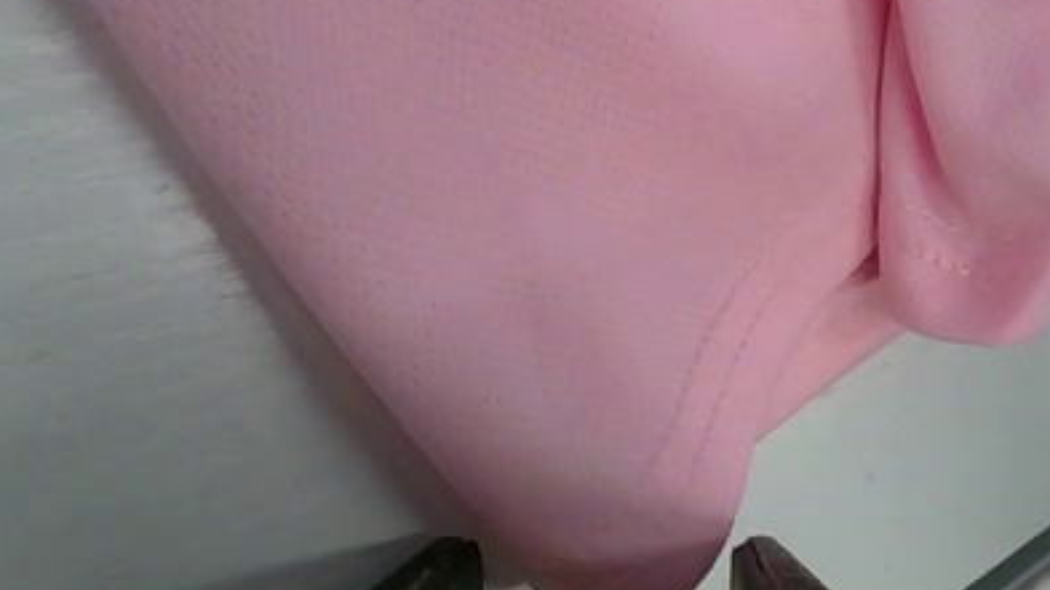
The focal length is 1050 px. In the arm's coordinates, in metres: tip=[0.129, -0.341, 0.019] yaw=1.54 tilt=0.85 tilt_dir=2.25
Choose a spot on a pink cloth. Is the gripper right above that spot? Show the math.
Pink cloth: at (618, 102)
Where the gripper would land: (594, 558)
Gap right in the image ≈ 0.009 m
Gap up in the image ≈ 0.061 m
Image right, in the arm's axes = (cos(yaw), sin(yaw)) = (cos(1.54), sin(1.54)) = (0.031, 1.000)
Image up, in the arm's axes = (-sin(yaw), cos(yaw)) = (-1.000, 0.031)
Move = gap right × image right + gap up × image up = 0.009 × (0.031, 1.000) + 0.061 × (-1.000, 0.031) = (-0.061, 0.011) m
Goal = tip + move = (0.129, -0.341) + (-0.061, 0.011) = (0.068, -0.330) m
Length of the move = √((-0.061)² + 0.011²) = 0.062 m
Lined up (within 0.02 m)? 0.062 ≥ 0.02, so no
